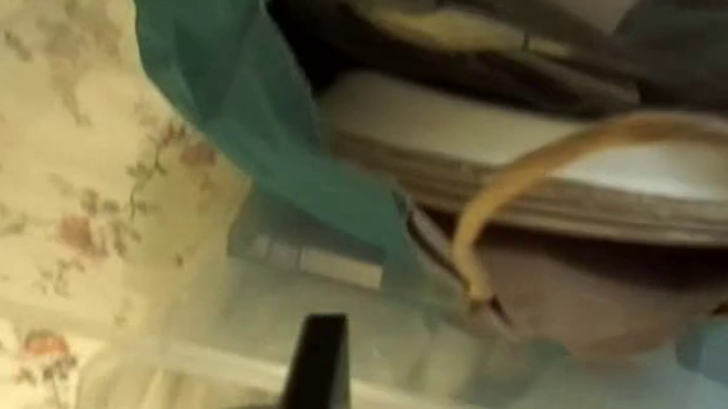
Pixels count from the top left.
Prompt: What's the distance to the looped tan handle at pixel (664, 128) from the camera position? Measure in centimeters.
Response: That's 33.3 centimeters.

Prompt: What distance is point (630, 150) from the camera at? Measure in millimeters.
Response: It's roughly 337 millimeters from the lens.

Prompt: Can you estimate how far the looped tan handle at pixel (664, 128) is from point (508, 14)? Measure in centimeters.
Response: Straight line: 8.6 centimeters.

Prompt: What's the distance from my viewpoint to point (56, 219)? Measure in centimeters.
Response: It's roughly 66.2 centimeters from the lens.

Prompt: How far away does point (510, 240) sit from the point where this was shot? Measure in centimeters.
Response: Approximately 36.8 centimeters.

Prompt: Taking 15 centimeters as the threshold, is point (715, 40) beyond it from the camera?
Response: Yep

